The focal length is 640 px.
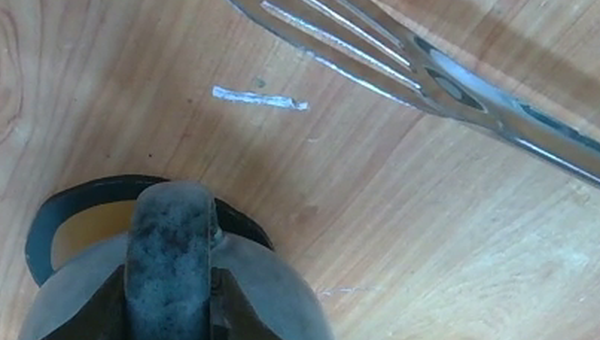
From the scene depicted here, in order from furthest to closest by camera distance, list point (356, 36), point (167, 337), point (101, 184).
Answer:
1. point (101, 184)
2. point (356, 36)
3. point (167, 337)

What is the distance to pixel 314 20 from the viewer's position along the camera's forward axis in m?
0.156

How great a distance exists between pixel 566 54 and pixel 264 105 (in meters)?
0.076

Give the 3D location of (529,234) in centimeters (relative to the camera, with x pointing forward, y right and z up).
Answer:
(22.0, 7.3, -2.1)

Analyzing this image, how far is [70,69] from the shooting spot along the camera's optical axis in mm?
158

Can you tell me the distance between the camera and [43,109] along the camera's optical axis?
6.51 inches

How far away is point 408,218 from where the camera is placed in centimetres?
20.8

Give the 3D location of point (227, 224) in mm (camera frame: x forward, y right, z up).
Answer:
(197, -23, -17)

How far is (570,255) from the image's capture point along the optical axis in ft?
0.752

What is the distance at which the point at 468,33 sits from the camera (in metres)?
0.165

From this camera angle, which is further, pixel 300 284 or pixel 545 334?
pixel 545 334

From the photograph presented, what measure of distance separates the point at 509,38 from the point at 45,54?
4.51 inches

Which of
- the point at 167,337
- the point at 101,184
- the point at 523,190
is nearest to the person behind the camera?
the point at 167,337

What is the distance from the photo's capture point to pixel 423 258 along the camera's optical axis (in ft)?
0.733

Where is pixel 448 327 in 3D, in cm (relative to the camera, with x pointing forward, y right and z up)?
(25.4, 5.6, -6.0)

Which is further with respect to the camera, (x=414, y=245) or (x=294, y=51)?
(x=414, y=245)

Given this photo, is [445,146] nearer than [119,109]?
No

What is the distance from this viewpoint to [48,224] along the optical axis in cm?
19.2

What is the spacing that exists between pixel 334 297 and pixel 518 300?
6.7cm

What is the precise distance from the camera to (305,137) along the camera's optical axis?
0.596 feet

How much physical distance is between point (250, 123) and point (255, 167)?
1.6 cm

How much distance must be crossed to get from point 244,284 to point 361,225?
0.064m
